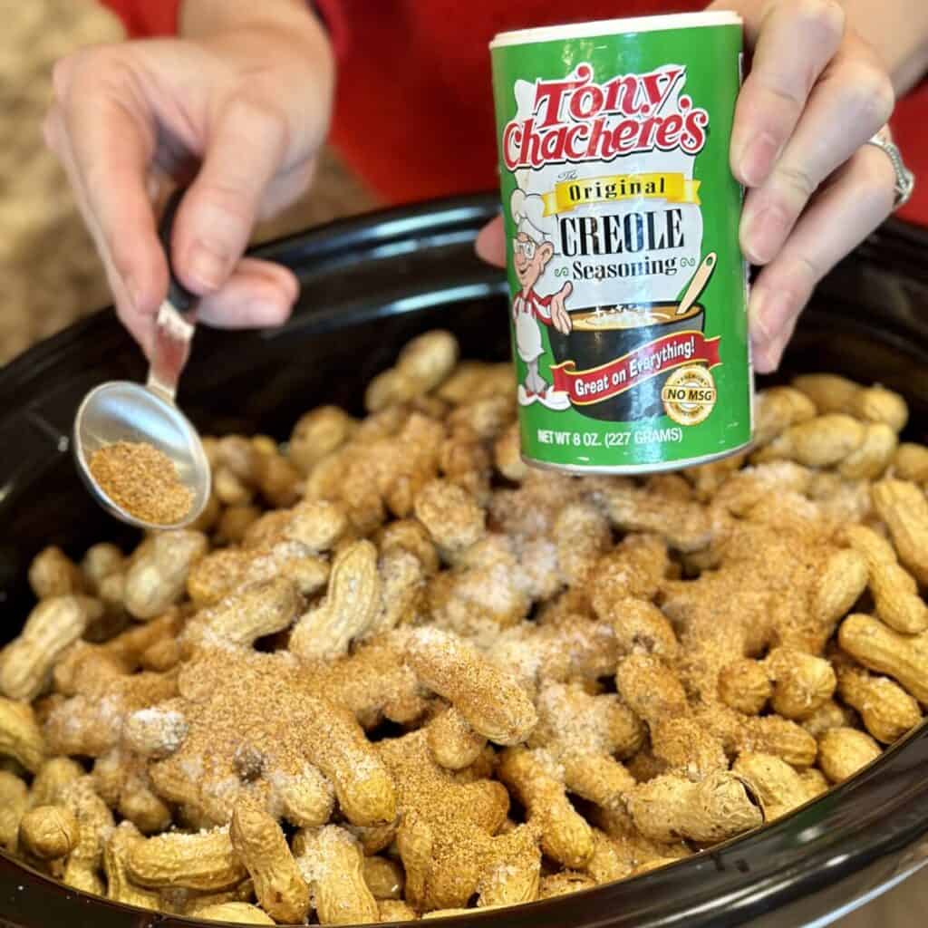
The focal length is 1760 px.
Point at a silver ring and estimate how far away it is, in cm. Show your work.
Pixel: (897, 167)
Edges: (880, 130), (907, 201)
Span in the image = √((907 − 880)² + (201 − 130)²) = 76 px
Physical span ≈ 2.3 cm
Distance = focal length × physical span ÷ span in the image = 1760 × 2.3 ÷ 76 = 53.3 cm
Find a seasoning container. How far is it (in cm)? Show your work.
Pixel: (623, 242)
Edges: (613, 20), (634, 472)
Span in the image = √((634 − 613)² + (472 − 20)²) = 452 px
Physical span ≈ 11.9 cm
Distance = focal length × physical span ÷ span in the image = 1760 × 11.9 ÷ 452 = 46.3 cm
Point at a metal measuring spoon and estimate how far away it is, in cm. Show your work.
Pixel: (150, 401)
Edges: (130, 525), (181, 190)
Span in the image = √((181 − 130)² + (525 − 190)²) = 339 px
Physical span ≈ 10.5 cm
Distance = focal length × physical span ÷ span in the image = 1760 × 10.5 ÷ 339 = 54.5 cm
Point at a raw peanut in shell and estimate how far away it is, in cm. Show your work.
Pixel: (694, 808)
Edges: (628, 808), (758, 807)
Span in the image = √((758 − 628)² + (808 − 807)²) = 130 px
Physical span ≈ 3.2 cm
Distance = focal length × physical span ÷ span in the image = 1760 × 3.2 ÷ 130 = 43.3 cm
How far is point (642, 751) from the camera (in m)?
0.485
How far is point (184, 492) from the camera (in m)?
0.543
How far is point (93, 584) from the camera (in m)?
0.577
